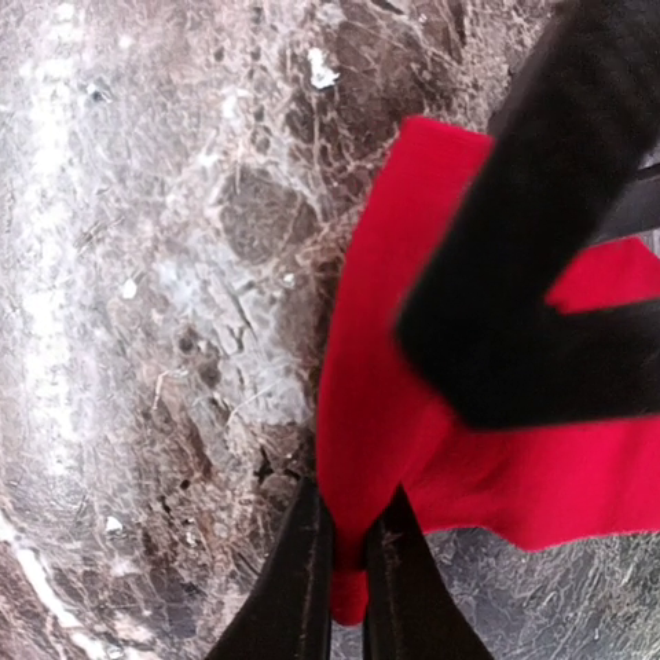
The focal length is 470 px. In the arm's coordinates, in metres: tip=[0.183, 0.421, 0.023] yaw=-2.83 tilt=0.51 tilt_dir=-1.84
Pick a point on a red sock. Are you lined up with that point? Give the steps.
Red sock: pixel (542, 487)
Going straight down, the gripper lands at: (349, 499)
Offset right in the image ≈ 0.049 m
Offset up in the image ≈ -0.011 m (measured parallel to the ground, though from here the point appears above the landing spot)
Image right, in the arm's axes = (cos(yaw), sin(yaw)) = (cos(-2.83), sin(-2.83)) = (-0.952, -0.307)
Image up, in the arm's axes = (-sin(yaw), cos(yaw)) = (0.307, -0.952)
Move = offset right × image right + offset up × image up = 0.049 × (-0.952, -0.307) + (-0.011) × (0.307, -0.952) = (-0.050, -0.005) m
Goal = tip + move = (0.183, 0.421) + (-0.050, -0.005) = (0.133, 0.416) m
Length of the move = √((-0.050)² + (-0.005)²) = 0.050 m
Lined up (within 0.02 m)? 0.050 ≥ 0.02, so no
